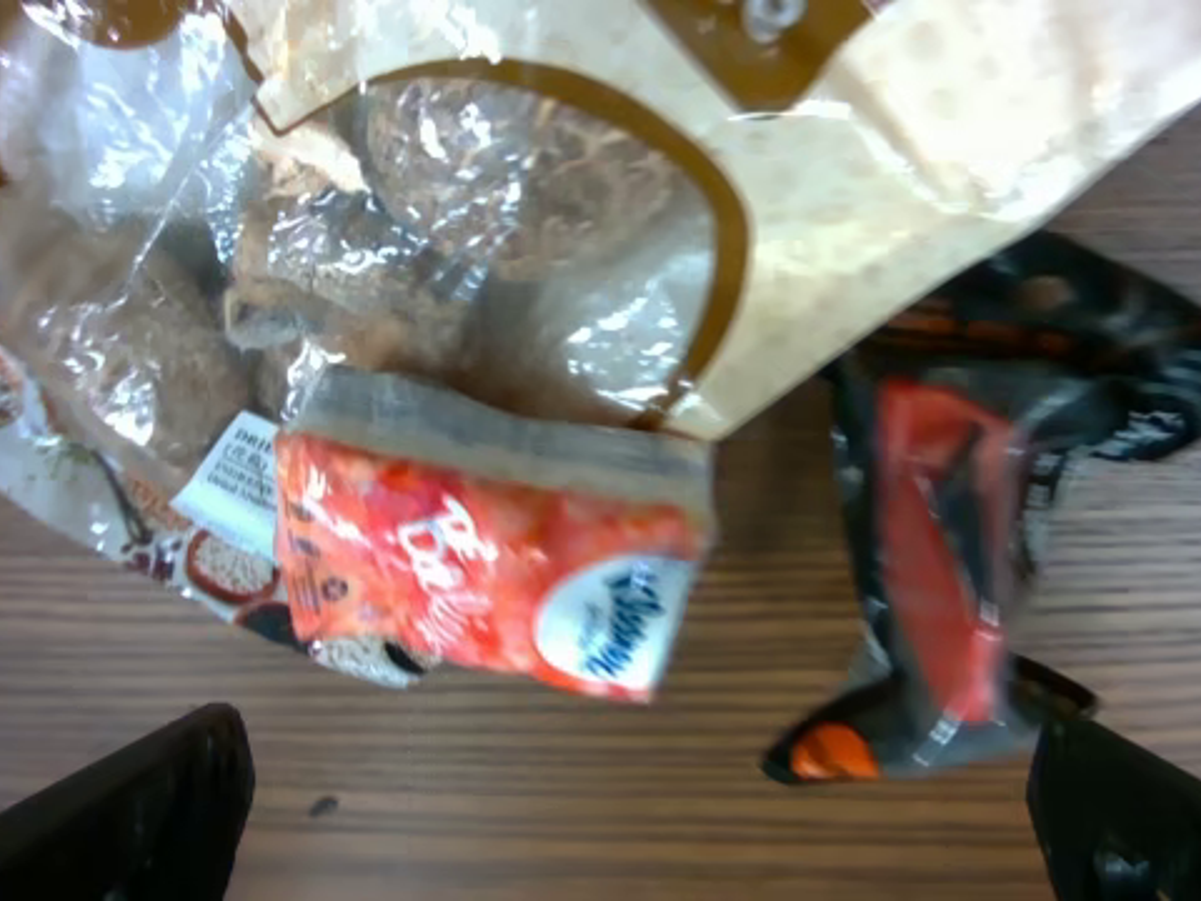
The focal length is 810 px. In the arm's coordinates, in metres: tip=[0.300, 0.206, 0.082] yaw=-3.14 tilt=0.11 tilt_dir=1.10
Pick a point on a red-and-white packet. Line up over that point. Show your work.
Red-and-white packet: pixel (494, 536)
Going straight down, the gripper lands at: (652, 556)
Gap right in the image ≈ -0.024 m
Gap up in the image ≈ 0.004 m
Image right, in the arm's axes = (cos(yaw), sin(yaw)) = (cos(-3.14), sin(-3.14)) = (-1.000, -0.002)
Image up, in the arm's axes = (-sin(yaw), cos(yaw)) = (0.002, -1.000)
Move = gap right × image right + gap up × image up = -0.024 × (-1.000, -0.002) + 0.004 × (0.002, -1.000) = (0.024, -0.004) m
Goal = tip + move = (0.300, 0.206) + (0.024, -0.004) = (0.324, 0.202) m
Distance to move = √(0.024² + (-0.004)²) = 0.024 m
Lined up already (within 0.02 m)? 0.024 ≥ 0.02, so no
